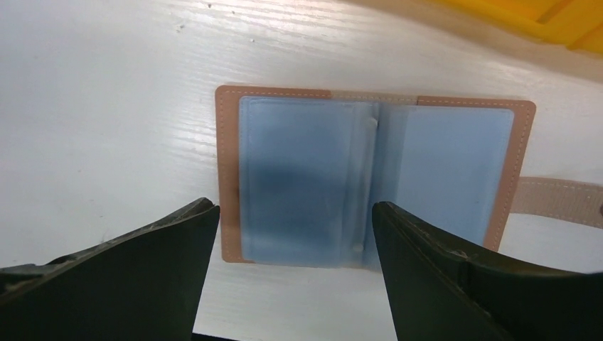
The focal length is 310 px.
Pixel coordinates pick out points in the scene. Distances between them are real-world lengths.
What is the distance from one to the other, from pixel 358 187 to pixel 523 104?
9.3 centimetres

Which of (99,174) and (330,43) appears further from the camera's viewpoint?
(99,174)

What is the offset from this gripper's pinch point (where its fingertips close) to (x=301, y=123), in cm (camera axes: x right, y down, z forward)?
(0.4, -4.3, 1.4)

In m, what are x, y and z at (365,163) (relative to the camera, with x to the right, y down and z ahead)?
(0.036, -0.003, 0.168)

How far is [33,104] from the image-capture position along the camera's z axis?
6.66 inches

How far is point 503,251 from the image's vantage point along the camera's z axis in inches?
7.11

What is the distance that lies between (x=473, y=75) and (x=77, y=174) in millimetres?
226

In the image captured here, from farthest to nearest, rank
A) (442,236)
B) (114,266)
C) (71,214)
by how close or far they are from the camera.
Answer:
1. (71,214)
2. (442,236)
3. (114,266)

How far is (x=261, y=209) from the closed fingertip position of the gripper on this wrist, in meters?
0.037

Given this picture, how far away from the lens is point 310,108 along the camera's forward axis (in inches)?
6.33

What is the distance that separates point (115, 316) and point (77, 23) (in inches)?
6.13

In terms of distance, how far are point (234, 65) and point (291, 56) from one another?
0.097ft

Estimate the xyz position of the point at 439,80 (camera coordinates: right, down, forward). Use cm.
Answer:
(7.0, -4.5, 15.3)

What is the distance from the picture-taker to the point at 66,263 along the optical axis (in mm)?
67

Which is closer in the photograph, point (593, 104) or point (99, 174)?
point (593, 104)

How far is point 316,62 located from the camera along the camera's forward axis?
0.505ft

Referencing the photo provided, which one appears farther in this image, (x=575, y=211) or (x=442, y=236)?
(x=575, y=211)

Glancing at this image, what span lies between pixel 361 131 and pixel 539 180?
10.2cm

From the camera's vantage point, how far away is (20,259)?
0.203m

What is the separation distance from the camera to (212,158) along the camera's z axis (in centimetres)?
17.3

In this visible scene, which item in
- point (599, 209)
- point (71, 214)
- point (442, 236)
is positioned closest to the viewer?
point (442, 236)

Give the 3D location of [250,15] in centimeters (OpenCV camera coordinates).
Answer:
(-2.4, -7.5, 14.9)

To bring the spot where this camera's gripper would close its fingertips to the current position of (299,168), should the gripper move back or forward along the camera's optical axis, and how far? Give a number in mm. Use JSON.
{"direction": "forward", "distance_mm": 21}

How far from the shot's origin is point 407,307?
10.3 cm

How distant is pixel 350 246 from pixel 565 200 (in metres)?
0.122

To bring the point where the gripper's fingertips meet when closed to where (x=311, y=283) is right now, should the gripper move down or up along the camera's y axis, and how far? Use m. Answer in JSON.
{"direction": "down", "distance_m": 0.055}

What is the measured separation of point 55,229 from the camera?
0.194 m
